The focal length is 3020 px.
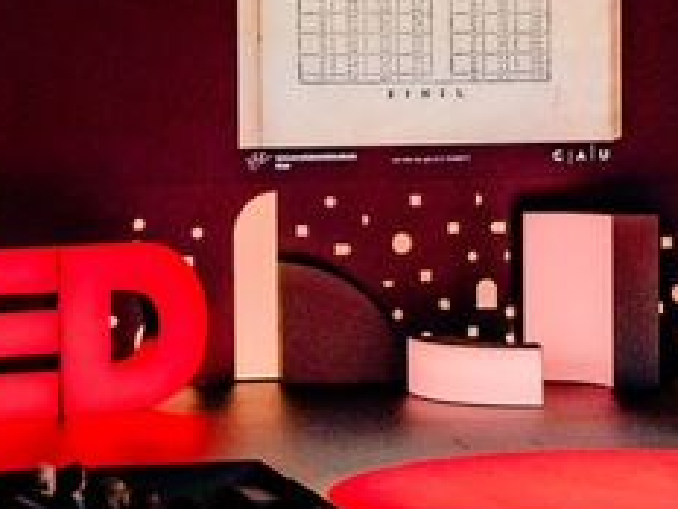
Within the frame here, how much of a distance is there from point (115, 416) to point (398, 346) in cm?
268

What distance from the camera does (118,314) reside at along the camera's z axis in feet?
70.7

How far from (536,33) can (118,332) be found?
3.65 metres

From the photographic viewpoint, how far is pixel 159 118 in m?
21.3

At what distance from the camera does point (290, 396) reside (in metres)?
21.4

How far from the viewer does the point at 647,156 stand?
72.1 feet

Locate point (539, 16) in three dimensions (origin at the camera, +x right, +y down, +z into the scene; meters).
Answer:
(1.42, -1.69, 21.41)

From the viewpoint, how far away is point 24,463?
18152 mm

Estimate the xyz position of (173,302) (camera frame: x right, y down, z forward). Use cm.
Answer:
(-111, 32, 2030)

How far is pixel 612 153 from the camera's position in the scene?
71.9 ft

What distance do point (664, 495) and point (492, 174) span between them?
508 centimetres

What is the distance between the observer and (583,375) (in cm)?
2170

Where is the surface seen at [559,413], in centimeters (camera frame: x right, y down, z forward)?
(149, 107, 2031)

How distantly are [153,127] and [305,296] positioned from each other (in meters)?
1.70

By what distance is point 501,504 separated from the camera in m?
16.9

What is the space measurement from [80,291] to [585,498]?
4.46 meters

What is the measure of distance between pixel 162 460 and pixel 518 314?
454cm

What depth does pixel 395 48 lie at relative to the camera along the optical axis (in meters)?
21.2
